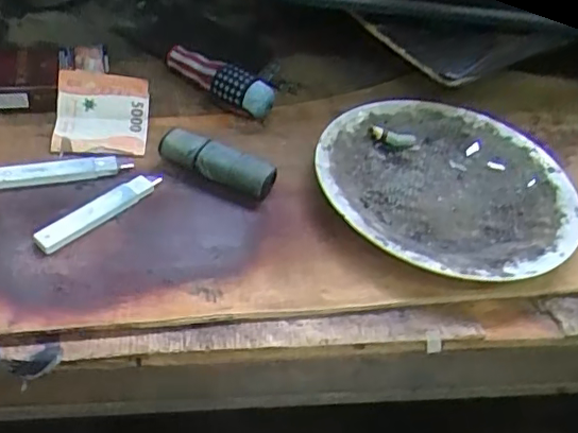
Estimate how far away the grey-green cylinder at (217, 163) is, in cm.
41.4
